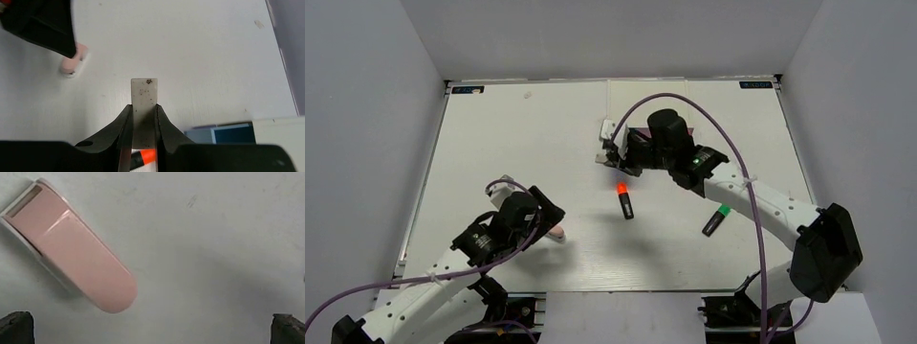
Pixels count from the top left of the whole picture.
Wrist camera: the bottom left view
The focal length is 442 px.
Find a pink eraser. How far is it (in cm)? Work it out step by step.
Position in the image: (67, 244)
Opposite edges: (18, 196), (128, 307)
Apparent span = sqrt((128 - 18)^2 + (307 - 196)^2) = 156 px
Actual span: about 6.9 cm
Distance = focal length * actual span / apparent span = 442 * 6.9 / 156 = 19.6 cm
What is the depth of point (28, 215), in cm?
18.4
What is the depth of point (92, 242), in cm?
19.3
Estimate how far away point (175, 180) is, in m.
0.248
